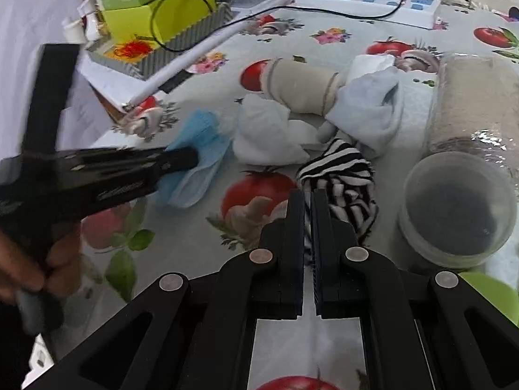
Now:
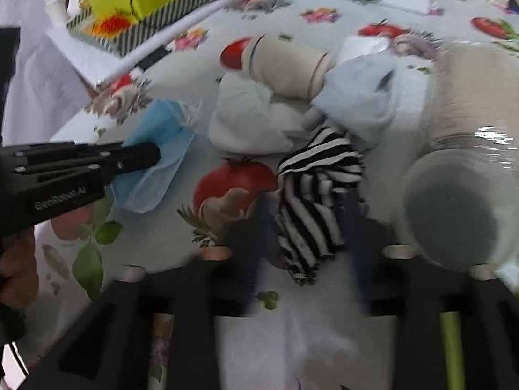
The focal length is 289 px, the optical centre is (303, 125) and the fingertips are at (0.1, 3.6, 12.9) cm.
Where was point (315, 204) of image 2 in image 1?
[330, 205]
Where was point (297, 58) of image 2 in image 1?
[311, 78]
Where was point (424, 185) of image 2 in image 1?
[424, 186]
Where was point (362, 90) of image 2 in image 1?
[370, 104]
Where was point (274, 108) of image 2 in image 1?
[292, 124]
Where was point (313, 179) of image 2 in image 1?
[328, 183]
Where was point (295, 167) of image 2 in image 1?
[312, 173]
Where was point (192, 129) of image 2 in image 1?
[228, 136]
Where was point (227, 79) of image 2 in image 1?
[248, 100]
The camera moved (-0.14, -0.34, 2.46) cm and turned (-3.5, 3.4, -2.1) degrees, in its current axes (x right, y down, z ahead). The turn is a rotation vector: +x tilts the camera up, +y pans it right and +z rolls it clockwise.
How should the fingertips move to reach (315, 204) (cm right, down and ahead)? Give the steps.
In image 1: (330, 205)
Lens distortion: small
Corrected for the turn = (330, 205) rotated by (3.5, -3.4, 2.1) degrees = (310, 187)
Parallax in y = 187 - 204 = -17 px
Pixels from centre = 187 - 125 = 62 px
Depth = (focal length × move down - pixels from centre × move ahead) / parallax = (289 × (-0.34) - 62 × 2.46) / (-17) = (-98.26 - 152.52) / (-17) = -250.78 / (-17) = 14.8 cm
Right of the camera ≈ 0.6 cm
Down from the camera ≈ 4.2 cm
From the fingertips = (right, down, depth) - fingertips = (0.6, 4.2, 14.8) - (0.1, 3.6, 12.9) = (0.5, 0.6, 1.9) cm
Would closing now pinch that exact spot? no
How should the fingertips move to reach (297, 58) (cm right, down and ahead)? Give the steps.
In image 1: (311, 78)
Lens distortion: small
Corrected for the turn = (311, 78) rotated by (3.5, -3.4, 2.1) degrees = (296, 60)
Parallax in y = 60 - 58 = 2 px, too small to triangulate
Depth by eye ≈ 23.4 cm
Right of the camera = (x - centre x) × depth / focal length = (297 - 303) × 23.4 / 289 = -0.5 cm
Down from the camera = (y - centre y) × depth / focal length = (58 - 125) × 23.4 / 289 = -5.4 cm
From the fingertips = (right, down, depth) - fingertips = (-0.5, -5.4, 23.4) - (0.1, 3.6, 12.9) = (-0.6, -9.0, 10.5) cm
Would closing now pinch that exact spot? no
